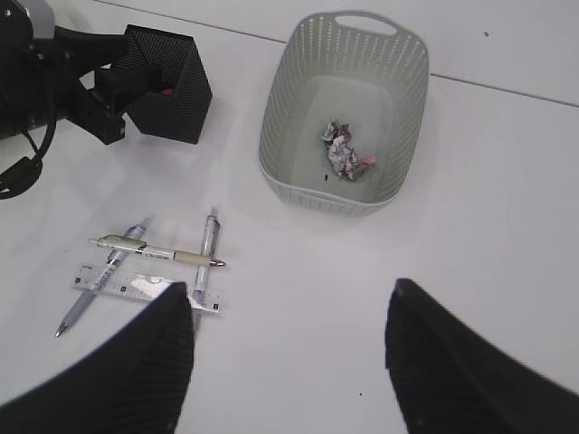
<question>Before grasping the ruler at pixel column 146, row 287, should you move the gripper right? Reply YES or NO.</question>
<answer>NO</answer>
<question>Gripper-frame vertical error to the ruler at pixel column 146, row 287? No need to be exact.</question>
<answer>down 0.21 m</answer>
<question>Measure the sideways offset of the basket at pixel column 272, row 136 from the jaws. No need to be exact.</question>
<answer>left 0.01 m</answer>
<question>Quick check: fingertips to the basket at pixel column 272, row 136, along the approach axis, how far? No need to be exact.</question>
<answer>0.37 m</answer>
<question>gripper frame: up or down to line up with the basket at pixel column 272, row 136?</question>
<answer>down</answer>
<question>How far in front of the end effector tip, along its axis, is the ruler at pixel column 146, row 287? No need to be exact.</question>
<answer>0.30 m</answer>
